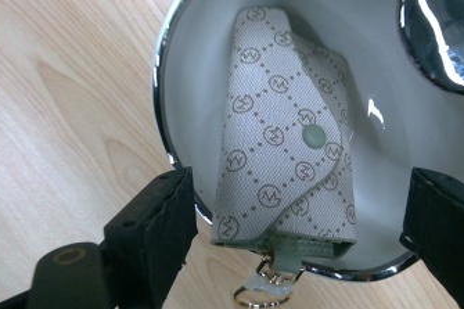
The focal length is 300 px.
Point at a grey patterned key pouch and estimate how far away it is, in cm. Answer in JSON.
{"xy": [284, 214], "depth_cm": 11.4}
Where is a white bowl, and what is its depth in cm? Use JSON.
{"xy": [435, 57], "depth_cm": 8.0}
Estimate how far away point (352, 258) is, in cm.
12.5
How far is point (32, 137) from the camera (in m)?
0.177
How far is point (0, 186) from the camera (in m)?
0.178
